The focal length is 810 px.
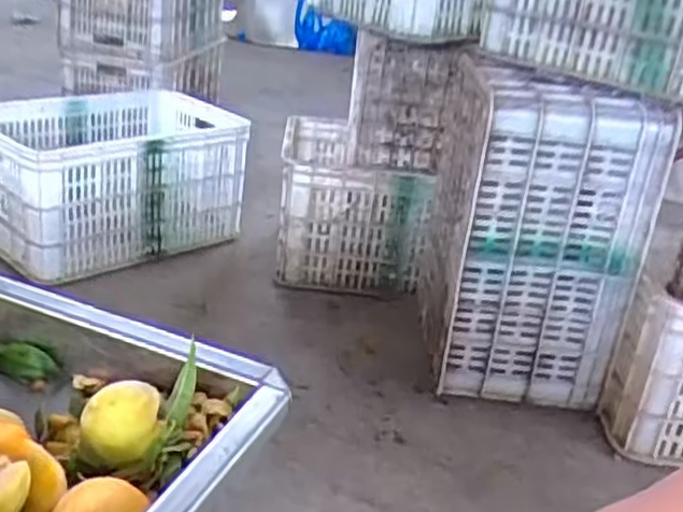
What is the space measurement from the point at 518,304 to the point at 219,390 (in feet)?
2.678

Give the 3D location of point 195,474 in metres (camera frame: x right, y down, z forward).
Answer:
(-0.082, 0.123, 0.451)

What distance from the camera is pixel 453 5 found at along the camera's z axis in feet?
4.582

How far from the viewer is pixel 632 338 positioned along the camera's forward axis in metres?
1.330

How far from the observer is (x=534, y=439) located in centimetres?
130.8

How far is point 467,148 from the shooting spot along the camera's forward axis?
1.328m

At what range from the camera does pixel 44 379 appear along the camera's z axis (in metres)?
0.590

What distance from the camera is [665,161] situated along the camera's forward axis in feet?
3.961

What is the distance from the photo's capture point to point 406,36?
1320mm

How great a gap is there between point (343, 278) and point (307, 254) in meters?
0.089

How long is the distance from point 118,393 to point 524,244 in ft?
2.851

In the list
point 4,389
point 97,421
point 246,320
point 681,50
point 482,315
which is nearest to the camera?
point 97,421

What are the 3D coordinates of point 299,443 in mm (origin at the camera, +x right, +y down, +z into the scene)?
(-62, 278, 1192)

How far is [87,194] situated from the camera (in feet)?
4.873

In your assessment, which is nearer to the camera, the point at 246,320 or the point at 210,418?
the point at 210,418

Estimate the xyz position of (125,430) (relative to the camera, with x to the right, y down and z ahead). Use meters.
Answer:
(-0.134, 0.109, 0.495)

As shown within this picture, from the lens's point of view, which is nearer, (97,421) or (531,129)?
(97,421)

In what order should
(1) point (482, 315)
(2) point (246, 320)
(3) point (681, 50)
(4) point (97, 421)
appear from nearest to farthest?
(4) point (97, 421)
(3) point (681, 50)
(1) point (482, 315)
(2) point (246, 320)

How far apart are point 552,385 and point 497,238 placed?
0.283 metres

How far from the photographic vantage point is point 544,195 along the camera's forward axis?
1220mm

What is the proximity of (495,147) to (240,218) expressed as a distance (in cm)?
73.8

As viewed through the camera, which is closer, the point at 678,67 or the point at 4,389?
the point at 4,389

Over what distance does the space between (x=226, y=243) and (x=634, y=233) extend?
2.829ft
